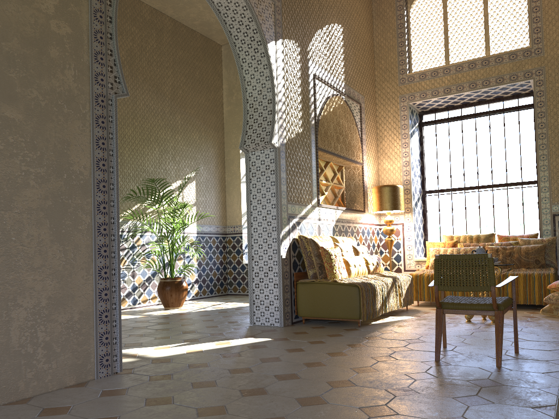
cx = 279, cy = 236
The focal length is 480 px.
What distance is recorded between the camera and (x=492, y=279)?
5.22m

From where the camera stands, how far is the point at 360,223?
11445 millimetres

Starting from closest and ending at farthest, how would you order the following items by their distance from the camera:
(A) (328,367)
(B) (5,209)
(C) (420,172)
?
(B) (5,209), (A) (328,367), (C) (420,172)

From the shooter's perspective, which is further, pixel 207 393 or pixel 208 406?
pixel 207 393

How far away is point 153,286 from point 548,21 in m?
11.2

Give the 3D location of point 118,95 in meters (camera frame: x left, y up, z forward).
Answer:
(1.82, 1.60, 5.48)

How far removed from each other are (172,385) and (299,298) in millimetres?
4040

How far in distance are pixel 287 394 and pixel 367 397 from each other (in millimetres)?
712

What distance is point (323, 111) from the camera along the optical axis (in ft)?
32.9

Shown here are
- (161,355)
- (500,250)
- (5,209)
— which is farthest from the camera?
(500,250)

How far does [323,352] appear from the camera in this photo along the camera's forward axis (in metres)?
6.14

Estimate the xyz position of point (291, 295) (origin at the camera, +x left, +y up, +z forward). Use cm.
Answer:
(-22, -105, 861)

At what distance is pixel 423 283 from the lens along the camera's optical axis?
35.0ft

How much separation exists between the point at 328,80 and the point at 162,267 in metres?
5.87

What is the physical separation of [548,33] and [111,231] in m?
10.4

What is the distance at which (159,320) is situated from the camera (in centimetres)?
967

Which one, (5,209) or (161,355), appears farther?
(161,355)

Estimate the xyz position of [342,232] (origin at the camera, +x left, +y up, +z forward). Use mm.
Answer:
(-1377, 83, 10558)

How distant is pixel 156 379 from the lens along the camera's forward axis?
5010mm

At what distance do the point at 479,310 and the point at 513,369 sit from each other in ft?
2.39

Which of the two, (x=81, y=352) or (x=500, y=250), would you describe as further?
(x=500, y=250)

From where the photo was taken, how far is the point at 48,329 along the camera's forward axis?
4684 millimetres

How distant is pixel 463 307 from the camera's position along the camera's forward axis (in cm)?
552
